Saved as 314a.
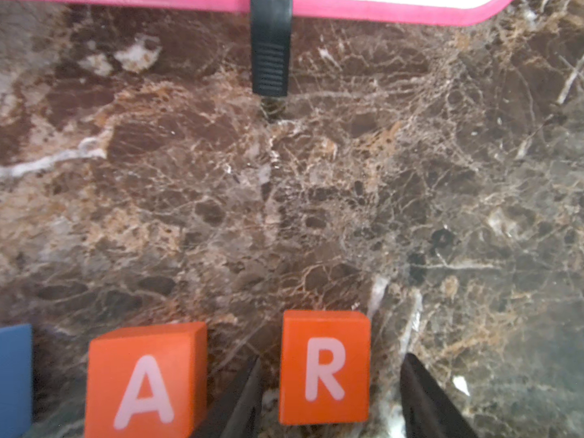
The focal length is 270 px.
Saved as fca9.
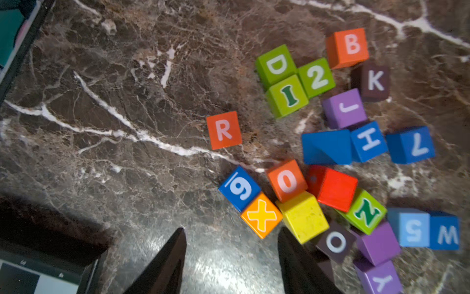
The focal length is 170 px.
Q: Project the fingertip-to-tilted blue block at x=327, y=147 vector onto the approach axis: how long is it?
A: Around 7.4 centimeters
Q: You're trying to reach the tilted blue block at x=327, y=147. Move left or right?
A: Right
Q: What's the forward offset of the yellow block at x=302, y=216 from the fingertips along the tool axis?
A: Around 3.6 centimeters
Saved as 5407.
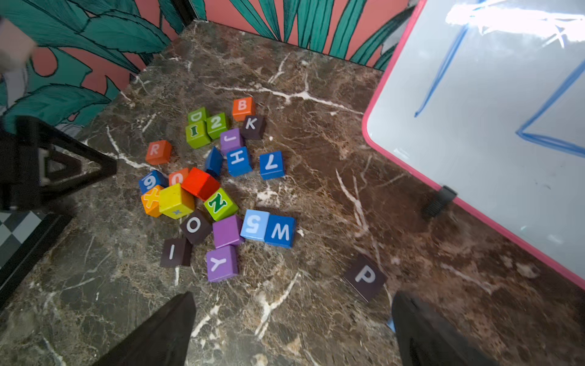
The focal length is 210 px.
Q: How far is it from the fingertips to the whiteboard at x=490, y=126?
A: Around 20.0 centimeters
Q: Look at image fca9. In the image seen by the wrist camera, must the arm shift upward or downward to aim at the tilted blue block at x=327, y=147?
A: Up
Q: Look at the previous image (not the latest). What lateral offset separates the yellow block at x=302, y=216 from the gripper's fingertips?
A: Right: 6.1 centimeters
